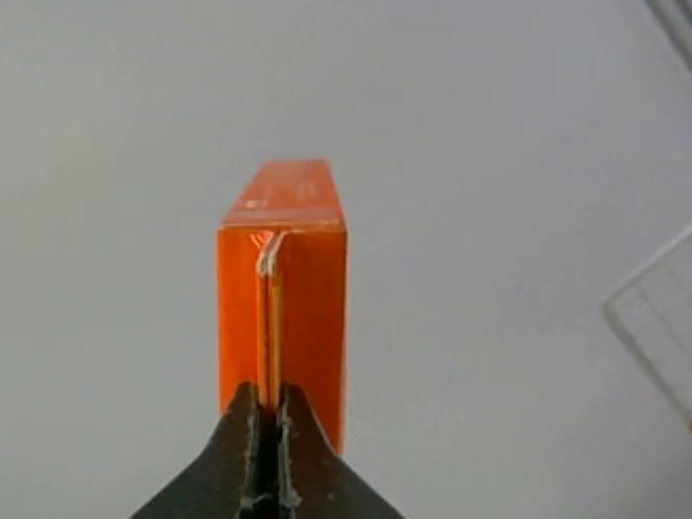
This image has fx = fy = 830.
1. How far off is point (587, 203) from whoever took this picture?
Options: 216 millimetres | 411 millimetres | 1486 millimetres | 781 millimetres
781 millimetres
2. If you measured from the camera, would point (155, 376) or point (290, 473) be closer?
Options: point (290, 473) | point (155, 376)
point (290, 473)
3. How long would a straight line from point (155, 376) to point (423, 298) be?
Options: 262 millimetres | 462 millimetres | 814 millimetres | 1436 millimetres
262 millimetres
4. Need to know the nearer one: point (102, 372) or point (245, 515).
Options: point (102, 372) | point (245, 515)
point (245, 515)
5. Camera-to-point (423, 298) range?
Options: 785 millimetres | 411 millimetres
785 millimetres
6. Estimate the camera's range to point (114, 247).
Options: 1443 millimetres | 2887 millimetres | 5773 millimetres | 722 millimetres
722 millimetres
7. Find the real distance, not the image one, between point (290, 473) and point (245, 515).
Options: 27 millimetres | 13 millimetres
13 millimetres
